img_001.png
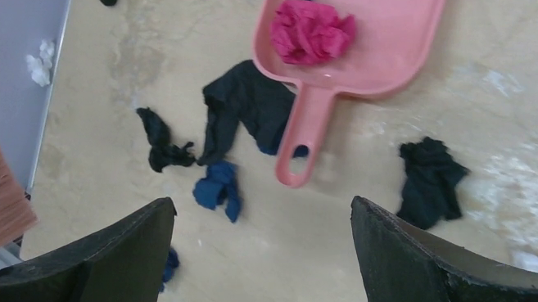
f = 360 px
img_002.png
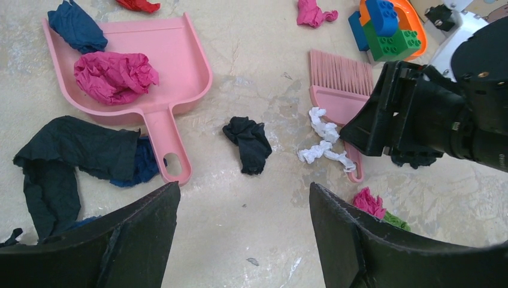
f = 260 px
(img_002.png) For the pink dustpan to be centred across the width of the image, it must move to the right.
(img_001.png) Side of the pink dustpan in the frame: right.
